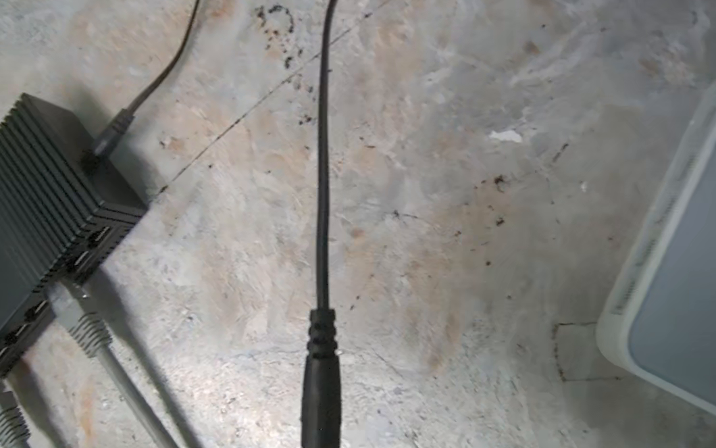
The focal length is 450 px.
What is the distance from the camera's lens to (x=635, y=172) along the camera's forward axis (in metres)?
0.17

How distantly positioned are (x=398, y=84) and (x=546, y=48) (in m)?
0.06

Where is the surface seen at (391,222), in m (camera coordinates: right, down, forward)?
(0.013, 0.000, 0.183)

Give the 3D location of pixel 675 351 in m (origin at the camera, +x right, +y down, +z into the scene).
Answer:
(0.093, 0.036, 0.143)

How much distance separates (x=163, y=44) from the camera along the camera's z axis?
210 mm

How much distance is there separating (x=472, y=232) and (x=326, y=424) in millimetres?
102

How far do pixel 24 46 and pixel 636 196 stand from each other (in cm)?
28.7

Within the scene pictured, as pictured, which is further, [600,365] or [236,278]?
[236,278]

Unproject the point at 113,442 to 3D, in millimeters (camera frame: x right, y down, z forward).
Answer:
(-110, 92, 194)

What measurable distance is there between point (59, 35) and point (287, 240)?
0.16 metres

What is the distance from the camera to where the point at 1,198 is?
18.6 cm

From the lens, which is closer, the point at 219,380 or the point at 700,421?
the point at 700,421

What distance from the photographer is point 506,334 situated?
0.17 metres

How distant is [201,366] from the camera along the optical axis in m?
0.19

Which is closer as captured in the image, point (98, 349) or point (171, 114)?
point (98, 349)

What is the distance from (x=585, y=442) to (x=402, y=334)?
0.229 ft

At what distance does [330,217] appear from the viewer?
18.7 centimetres

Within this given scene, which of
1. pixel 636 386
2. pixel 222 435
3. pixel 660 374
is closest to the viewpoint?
pixel 660 374

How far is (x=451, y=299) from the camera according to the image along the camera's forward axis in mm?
176

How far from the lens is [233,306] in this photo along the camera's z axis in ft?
0.62

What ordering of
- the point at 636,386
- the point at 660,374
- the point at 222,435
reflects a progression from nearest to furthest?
the point at 660,374 < the point at 636,386 < the point at 222,435

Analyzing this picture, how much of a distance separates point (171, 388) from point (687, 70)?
0.23m

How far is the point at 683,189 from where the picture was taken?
151mm
